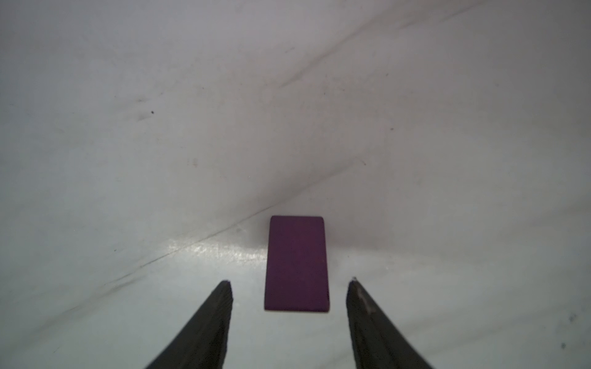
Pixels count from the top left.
* **the small flat purple wood block at (296, 255) camera distance:** 10 cm
* **the surface at (262, 114) camera distance:** 10 cm
* **the white marble-look table at (128, 160) camera distance:** 11 cm
* **the surface at (146, 58) camera distance:** 10 cm
* **the surface at (431, 321) camera distance:** 13 cm
* **the surface at (63, 20) camera distance:** 10 cm
* **the surface at (416, 78) z distance from camera:** 10 cm
* **the surface at (223, 180) depth estimate:** 11 cm
